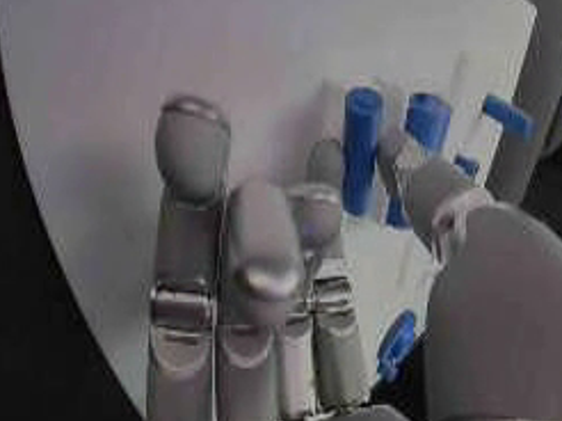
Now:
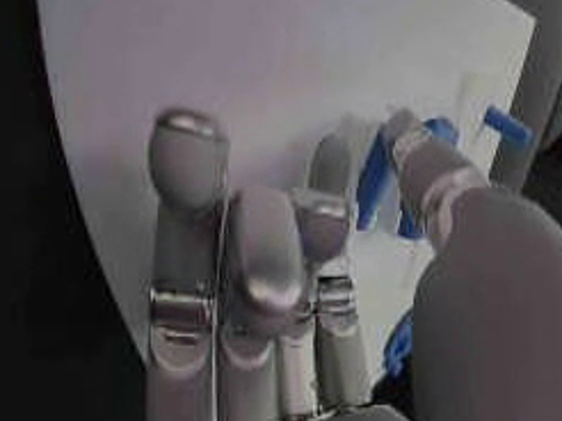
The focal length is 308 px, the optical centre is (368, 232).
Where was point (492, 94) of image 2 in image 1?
[491, 82]
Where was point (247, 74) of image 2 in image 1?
[217, 32]
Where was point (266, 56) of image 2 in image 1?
[238, 13]
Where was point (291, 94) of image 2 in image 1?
[267, 58]
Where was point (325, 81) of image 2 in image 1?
[306, 46]
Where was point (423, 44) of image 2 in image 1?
[417, 18]
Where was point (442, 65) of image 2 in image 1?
[438, 44]
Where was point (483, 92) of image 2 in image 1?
[483, 80]
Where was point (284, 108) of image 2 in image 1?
[259, 73]
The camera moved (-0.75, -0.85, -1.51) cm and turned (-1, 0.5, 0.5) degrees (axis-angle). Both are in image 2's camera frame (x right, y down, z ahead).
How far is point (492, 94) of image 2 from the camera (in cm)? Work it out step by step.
Match in image 1: (491, 82)
Lens distortion: too large to triangulate
Depth ≈ 27.2 cm
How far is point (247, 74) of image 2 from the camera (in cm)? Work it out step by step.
Match in image 1: (217, 32)
Lens distortion: too large to triangulate
Depth ≈ 9.9 cm
